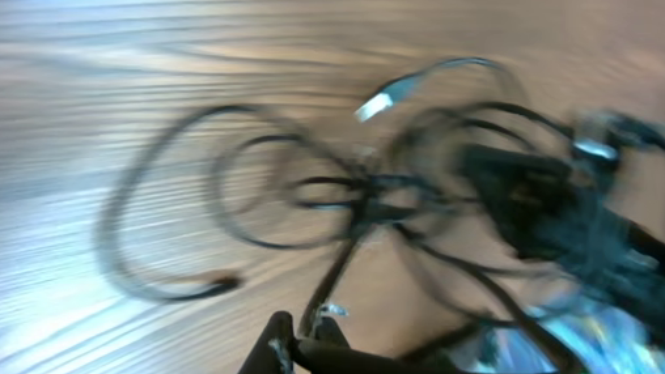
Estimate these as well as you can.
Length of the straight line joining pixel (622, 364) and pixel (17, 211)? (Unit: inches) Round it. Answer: 43 inches
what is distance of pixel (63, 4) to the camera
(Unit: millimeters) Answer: 204 millimeters
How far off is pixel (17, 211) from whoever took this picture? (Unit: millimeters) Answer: 225 millimeters
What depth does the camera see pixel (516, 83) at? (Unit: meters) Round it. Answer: 0.46 meters
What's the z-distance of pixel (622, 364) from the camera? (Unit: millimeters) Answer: 906 millimeters
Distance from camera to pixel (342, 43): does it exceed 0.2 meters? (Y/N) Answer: Y
